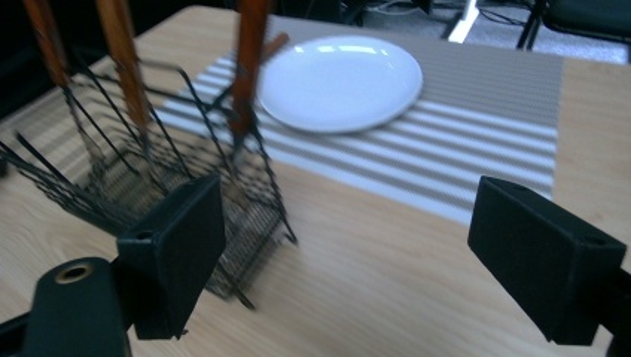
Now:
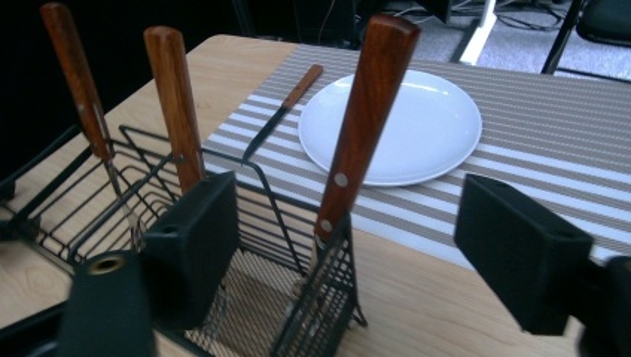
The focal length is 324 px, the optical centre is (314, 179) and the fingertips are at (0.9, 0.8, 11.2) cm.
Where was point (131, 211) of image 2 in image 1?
[89, 138]
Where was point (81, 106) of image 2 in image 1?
[37, 31]
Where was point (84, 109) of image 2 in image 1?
[41, 35]
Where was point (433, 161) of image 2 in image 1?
[373, 113]
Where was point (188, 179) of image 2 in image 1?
[127, 84]
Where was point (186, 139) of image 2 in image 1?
[125, 49]
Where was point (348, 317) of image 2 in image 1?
[277, 233]
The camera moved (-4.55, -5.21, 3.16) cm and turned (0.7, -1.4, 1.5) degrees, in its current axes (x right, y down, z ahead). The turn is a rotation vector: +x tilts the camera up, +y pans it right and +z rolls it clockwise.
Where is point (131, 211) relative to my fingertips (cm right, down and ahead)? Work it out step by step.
Match in image 1: (89, 138)
Lens distortion: small
Without the rotation = (89, 138) rotated by (-0.7, 1.4, -1.5) degrees = (100, 148)
Shift in y = 148 - 211 = -63 px
Pixels from centre = 148 - 179 = -31 px
Depth = (focal length * move down - pixels from centre * move ahead) / shift = (324 * (-5.21) - (-31) * 3.16) / (-63) = (-1688.04 - (-97.96)) / (-63) = -1590.08 / (-63) = 25.2 cm
Right of the camera = (x - centre x) * depth / focal length = (131 - 314) * 25.2 / 324 = -14.2 cm
Down from the camera = (y - centre y) * depth / focal length = (211 - 179) * 25.2 / 324 = 2.5 cm
Offset = (right, down, depth) - fingertips = (-14.2, 2.5, 25.2) - (0.9, 0.8, 11.2) = (-15.1, 1.7, 14.0) cm
Between the fingers? no
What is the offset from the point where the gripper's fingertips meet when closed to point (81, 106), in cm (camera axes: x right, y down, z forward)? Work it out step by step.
Match in image 1: (37, 31)
Lens distortion: small
Without the rotation = (37, 31) rotated by (-0.7, 1.4, -1.5) degrees = (48, 46)
Shift in y = 46 - 106 = -60 px
Pixels from centre = 46 - 179 = -133 px
Depth = (focal length * move down - pixels from centre * move ahead) / shift = (324 * (-5.21) - (-133) * 3.16) / (-60) = (-1688.04 - (-420.28)) / (-60) = -1267.76 / (-60) = 21.1 cm
Right of the camera ~ -15.3 cm
Down from the camera ~ -4.8 cm
Offset = (right, down, depth) - fingertips = (-15.3, -4.8, 21.1) - (0.9, 0.8, 11.2) = (-16.2, -5.6, 9.9) cm
Between the fingers? no
